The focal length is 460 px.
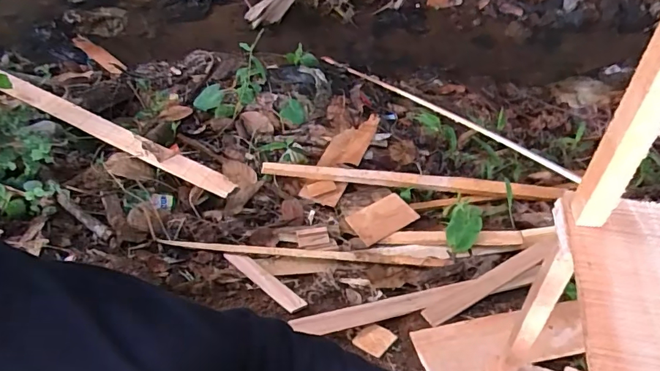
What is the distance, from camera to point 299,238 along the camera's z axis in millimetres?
1095

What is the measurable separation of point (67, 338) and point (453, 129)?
125.1 cm

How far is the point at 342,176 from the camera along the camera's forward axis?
4.014 feet

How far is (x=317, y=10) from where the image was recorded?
210.4 cm

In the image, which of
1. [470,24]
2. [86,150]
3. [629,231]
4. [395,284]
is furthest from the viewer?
[470,24]

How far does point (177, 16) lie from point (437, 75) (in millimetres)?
1170

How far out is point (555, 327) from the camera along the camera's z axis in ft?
2.659

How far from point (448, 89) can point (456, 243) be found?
2.745 feet

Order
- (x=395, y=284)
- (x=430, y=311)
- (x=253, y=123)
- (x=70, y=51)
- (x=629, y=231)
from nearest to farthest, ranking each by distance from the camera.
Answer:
(x=629, y=231), (x=430, y=311), (x=395, y=284), (x=253, y=123), (x=70, y=51)

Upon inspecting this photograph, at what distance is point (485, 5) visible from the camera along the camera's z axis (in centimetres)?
214.7

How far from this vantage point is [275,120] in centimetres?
137.3

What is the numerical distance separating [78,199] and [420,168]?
885mm

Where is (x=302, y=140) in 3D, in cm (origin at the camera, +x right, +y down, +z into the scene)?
(-7.8, -12.9, 132.8)

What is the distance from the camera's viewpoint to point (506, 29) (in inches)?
83.88

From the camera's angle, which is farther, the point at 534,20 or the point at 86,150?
the point at 534,20

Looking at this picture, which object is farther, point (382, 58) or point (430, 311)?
point (382, 58)

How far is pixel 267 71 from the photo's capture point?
1.481 metres

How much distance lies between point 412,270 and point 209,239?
46.3 centimetres

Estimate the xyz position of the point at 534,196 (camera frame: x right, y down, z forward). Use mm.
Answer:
(550, 29, 1239)

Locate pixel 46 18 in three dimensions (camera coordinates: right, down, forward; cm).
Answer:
(-121.5, -71.6, 198.0)

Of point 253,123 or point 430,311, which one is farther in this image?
point 253,123

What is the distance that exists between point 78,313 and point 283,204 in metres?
0.908

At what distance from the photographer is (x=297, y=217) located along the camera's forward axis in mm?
1171
